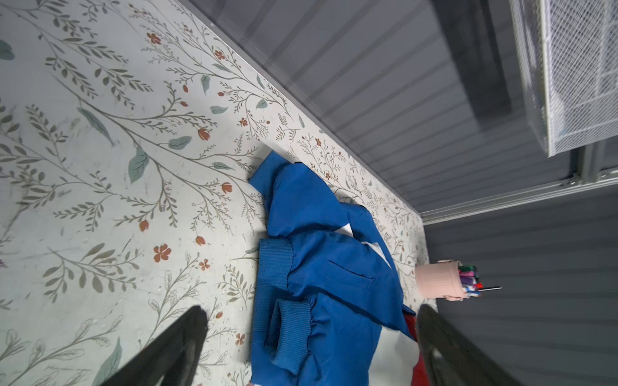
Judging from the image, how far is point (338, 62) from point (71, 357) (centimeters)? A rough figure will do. About 51 centimeters.
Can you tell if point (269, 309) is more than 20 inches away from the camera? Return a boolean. False
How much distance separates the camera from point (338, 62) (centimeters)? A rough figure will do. About 43 centimeters.
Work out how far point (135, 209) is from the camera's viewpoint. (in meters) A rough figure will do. About 0.22 meters.
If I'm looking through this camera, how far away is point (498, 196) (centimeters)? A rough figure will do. About 76 centimeters.
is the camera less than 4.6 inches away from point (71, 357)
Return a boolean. False
